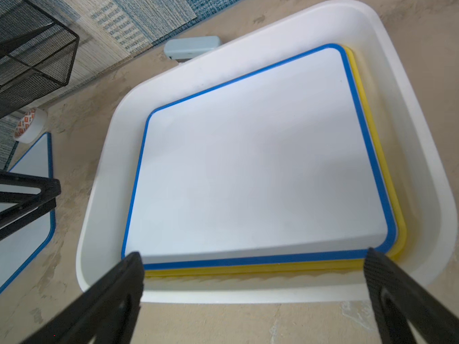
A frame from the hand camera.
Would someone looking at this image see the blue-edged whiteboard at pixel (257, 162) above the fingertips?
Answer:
Yes.
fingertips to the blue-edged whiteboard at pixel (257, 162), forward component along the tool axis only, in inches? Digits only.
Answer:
6.3
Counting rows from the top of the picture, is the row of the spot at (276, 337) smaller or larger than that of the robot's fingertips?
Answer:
Larger.
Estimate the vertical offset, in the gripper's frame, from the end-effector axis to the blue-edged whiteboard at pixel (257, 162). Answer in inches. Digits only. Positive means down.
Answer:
2.0
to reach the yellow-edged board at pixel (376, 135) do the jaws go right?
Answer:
Yes.
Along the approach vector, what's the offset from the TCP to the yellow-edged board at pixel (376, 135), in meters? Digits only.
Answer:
0.137
